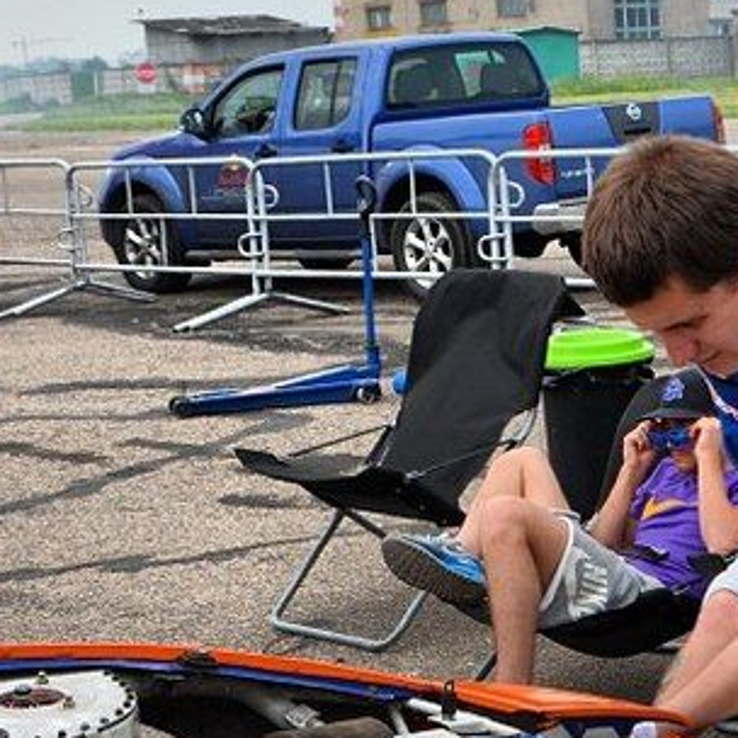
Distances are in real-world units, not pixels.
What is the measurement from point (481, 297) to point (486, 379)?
34 centimetres

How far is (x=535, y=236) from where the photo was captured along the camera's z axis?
1326cm

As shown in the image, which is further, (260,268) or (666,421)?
(260,268)

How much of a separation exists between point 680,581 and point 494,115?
9059 mm

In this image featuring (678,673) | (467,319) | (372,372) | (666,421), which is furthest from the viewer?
(372,372)

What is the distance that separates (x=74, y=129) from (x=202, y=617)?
2405 inches

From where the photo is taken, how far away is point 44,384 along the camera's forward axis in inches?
456

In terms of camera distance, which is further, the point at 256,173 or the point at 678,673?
the point at 256,173

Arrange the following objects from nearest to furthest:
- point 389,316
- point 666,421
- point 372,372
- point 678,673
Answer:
point 678,673
point 666,421
point 372,372
point 389,316

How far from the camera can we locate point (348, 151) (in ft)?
47.3

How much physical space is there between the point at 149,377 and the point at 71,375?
1.90ft

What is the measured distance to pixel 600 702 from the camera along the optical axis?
3.42m

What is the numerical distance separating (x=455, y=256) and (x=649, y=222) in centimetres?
1067

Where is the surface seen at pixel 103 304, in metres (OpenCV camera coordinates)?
(-2.06, -0.50, 15.61)

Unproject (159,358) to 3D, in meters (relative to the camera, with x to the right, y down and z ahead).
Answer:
(-1.30, -0.07, 12.42)

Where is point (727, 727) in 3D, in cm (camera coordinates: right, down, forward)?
(90, 90, 497)

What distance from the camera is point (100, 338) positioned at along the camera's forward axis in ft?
44.4

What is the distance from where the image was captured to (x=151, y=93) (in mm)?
70524

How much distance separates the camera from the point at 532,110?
46.9ft

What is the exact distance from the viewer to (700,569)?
518 cm

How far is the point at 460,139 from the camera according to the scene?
13.8 metres

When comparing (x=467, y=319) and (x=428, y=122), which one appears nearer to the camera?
(x=467, y=319)

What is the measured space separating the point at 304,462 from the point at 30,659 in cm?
288
